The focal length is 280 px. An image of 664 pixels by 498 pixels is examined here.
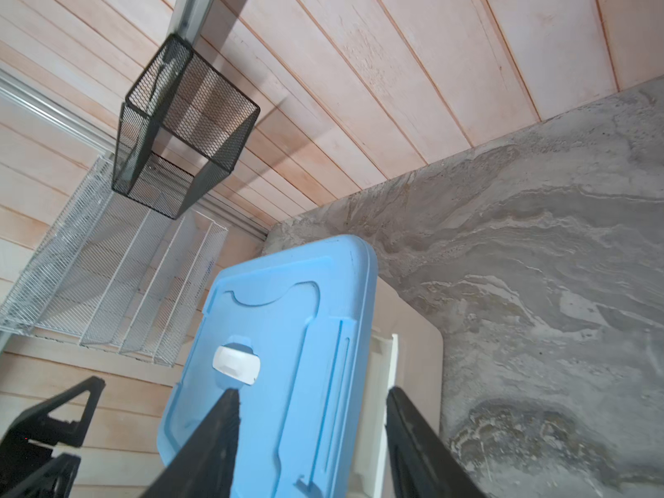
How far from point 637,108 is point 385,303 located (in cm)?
30.1

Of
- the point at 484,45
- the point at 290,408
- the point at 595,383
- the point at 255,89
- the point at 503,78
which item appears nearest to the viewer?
the point at 290,408

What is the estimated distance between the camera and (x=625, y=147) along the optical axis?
28.4 centimetres

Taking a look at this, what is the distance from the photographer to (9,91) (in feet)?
1.70

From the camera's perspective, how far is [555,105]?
0.34 metres

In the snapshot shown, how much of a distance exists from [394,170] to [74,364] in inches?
30.23

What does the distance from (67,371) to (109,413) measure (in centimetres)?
13.0

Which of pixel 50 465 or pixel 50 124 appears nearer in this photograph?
pixel 50 465

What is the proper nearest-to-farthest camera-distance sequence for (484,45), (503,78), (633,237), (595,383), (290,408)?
(290,408) → (595,383) → (633,237) → (484,45) → (503,78)

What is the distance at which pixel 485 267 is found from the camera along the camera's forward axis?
330mm

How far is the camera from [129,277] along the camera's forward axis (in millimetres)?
564

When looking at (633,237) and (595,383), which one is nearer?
(595,383)

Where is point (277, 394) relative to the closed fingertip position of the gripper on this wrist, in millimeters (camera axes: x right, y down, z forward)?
(-36, 59, 126)

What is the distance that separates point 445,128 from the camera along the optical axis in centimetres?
39.9

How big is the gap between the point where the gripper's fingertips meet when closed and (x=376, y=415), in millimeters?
115

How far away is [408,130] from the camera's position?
41.9 centimetres

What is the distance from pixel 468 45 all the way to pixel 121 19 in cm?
46.7

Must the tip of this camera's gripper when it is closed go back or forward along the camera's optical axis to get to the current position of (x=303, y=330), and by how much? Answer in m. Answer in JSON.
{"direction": "forward", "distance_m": 0.136}

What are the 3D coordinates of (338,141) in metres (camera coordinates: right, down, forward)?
(0.008, -0.173, 0.476)

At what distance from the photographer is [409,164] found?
1.559ft

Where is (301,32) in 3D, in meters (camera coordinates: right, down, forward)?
(-0.039, -0.250, 0.337)

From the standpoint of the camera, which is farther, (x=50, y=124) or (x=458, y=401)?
(x=50, y=124)

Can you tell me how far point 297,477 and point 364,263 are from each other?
138mm

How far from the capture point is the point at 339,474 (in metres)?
0.16

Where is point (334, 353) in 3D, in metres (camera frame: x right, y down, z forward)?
(0.001, 0.069, 0.196)

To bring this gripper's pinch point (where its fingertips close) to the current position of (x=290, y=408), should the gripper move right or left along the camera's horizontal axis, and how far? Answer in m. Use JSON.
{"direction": "left", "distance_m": 0.023}

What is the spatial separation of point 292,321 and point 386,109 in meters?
0.31
